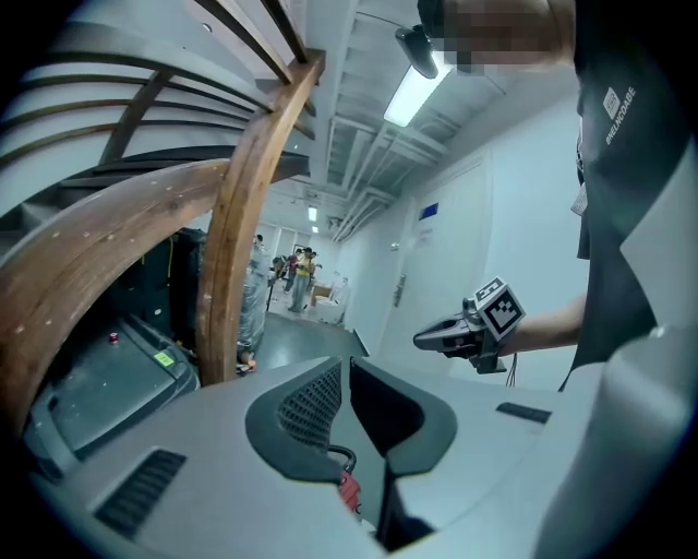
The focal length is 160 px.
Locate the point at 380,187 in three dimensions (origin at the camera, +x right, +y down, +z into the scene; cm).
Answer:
(47.8, -136.0, 225.5)

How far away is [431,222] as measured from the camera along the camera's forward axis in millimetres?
1379

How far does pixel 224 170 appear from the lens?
1.666ft

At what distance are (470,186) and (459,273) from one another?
66.9 cm

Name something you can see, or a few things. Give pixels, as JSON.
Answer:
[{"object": "red vacuum", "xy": [347, 489]}]

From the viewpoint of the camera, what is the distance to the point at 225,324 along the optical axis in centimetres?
59.7

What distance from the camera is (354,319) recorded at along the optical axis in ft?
9.379

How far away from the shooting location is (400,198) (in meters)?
2.130

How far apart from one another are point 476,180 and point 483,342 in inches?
50.01

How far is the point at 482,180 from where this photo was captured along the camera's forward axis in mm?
843

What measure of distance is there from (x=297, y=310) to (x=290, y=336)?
4.219 ft

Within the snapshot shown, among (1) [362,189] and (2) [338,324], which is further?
(2) [338,324]

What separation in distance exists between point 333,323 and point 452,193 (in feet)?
10.120

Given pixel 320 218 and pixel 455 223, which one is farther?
pixel 320 218

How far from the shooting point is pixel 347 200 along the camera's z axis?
2769 mm

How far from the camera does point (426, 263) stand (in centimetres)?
133.4

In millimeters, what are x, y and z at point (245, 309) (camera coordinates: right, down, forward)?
(-807, 250, 1166)
